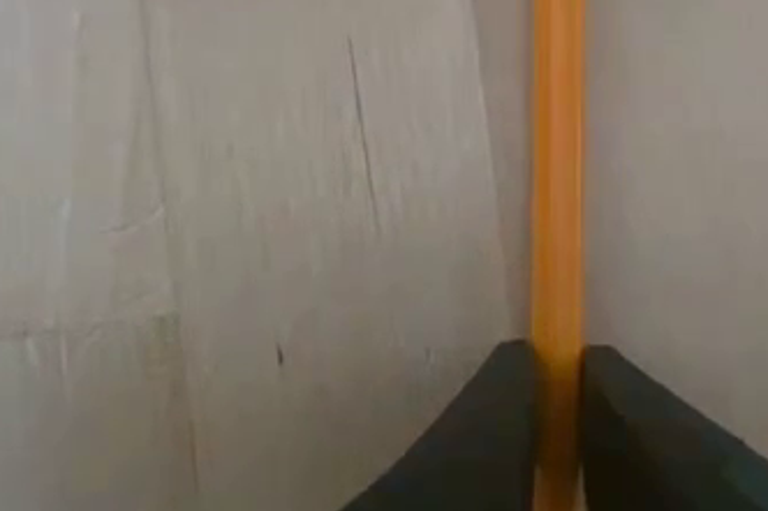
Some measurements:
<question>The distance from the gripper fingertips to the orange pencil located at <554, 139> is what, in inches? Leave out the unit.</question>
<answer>1.6</answer>
